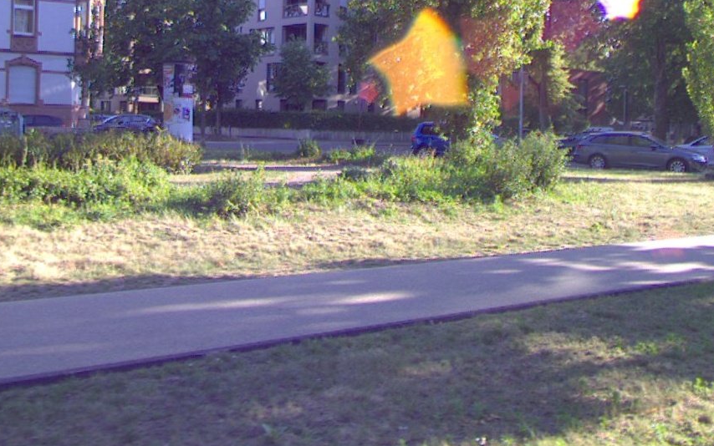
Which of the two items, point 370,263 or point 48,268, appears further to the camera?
point 370,263

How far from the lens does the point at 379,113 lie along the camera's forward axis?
61496 mm

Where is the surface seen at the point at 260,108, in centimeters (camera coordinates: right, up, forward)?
(-712, 802, 5983)

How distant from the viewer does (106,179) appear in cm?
1022

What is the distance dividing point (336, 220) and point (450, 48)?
43.5 feet

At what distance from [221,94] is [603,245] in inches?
1952

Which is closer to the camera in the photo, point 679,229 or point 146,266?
point 146,266

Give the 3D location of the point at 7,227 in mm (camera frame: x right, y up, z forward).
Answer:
(-3456, -65, 7815)

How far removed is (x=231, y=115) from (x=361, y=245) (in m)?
54.5

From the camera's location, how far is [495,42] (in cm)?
2383

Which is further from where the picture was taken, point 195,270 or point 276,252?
point 276,252

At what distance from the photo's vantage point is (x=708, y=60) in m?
21.6

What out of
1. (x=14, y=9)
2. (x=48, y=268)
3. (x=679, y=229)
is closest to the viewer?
(x=48, y=268)

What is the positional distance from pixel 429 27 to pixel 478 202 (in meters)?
10.8

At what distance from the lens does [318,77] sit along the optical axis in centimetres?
6020

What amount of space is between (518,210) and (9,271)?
26.5 ft

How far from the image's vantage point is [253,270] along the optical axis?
759 cm

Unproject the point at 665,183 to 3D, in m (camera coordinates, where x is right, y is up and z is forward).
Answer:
(6.17, 0.83, 17.87)

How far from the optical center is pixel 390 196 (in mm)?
12122

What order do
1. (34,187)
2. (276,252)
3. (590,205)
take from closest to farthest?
(276,252) < (34,187) < (590,205)

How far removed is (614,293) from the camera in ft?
24.5

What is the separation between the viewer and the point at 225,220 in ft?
31.4

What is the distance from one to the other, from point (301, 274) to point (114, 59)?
237 feet
